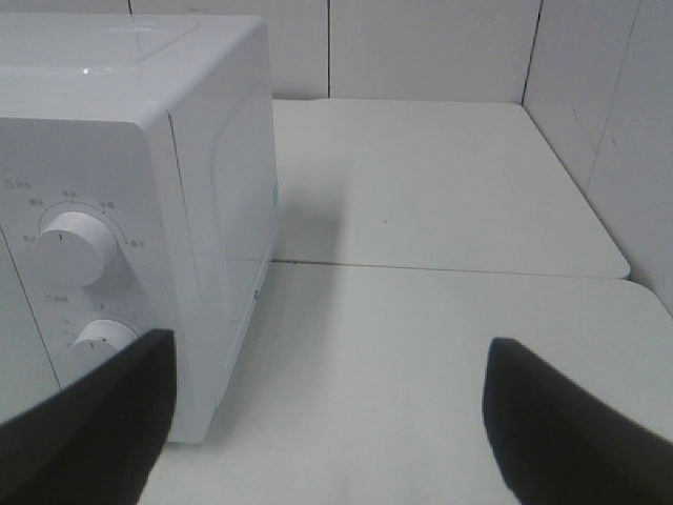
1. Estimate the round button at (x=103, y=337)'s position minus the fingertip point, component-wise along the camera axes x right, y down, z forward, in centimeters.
[-13.6, 3.0, 18.8]
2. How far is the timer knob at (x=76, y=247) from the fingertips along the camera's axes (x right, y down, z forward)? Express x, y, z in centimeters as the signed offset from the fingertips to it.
[-13.4, -2.3, 15.2]
